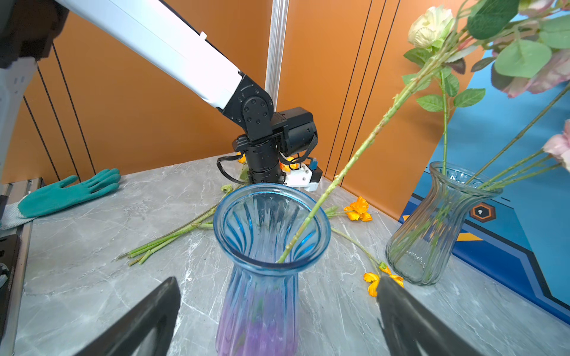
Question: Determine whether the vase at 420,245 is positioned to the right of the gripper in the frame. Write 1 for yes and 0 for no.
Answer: 1

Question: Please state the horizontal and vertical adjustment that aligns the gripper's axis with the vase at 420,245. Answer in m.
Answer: right by 0.273 / down by 0.202

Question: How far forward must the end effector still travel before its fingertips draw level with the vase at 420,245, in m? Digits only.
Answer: 0.228

